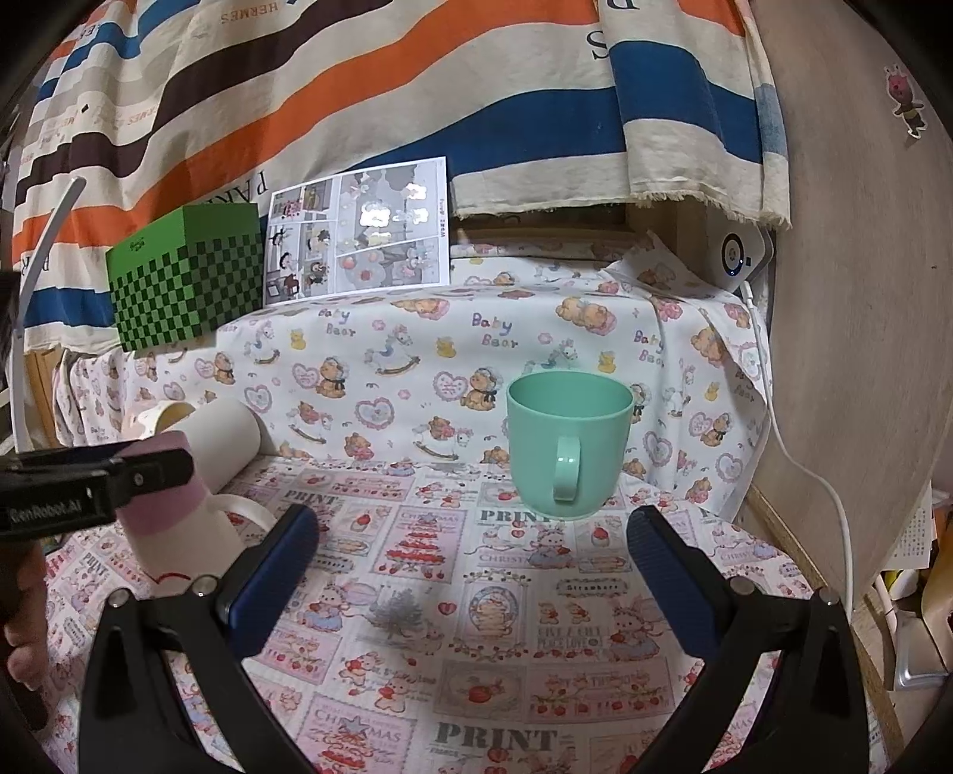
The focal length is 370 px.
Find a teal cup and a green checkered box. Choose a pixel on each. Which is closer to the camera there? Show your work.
Teal cup: pixel (570, 420), depth ≈ 20.7 cm
Green checkered box: pixel (190, 272), depth ≈ 25.0 cm
Comparison: 20.7 < 25.0
Closer to the camera: teal cup
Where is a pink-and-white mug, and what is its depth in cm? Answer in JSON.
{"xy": [180, 533], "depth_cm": 13.6}
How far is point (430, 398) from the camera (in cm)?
30.8
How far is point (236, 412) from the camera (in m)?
0.305
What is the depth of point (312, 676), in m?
0.136
